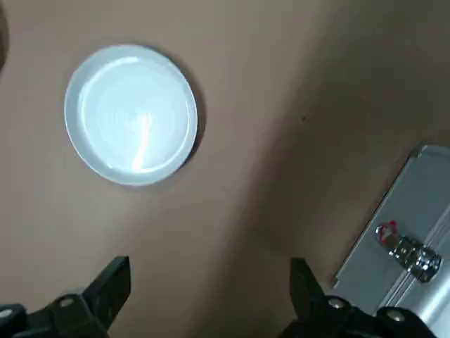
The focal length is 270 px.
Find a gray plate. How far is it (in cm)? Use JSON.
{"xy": [130, 115], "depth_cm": 38.1}
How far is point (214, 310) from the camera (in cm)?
44.9
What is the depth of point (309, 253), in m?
0.42
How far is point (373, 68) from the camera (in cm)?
35.5
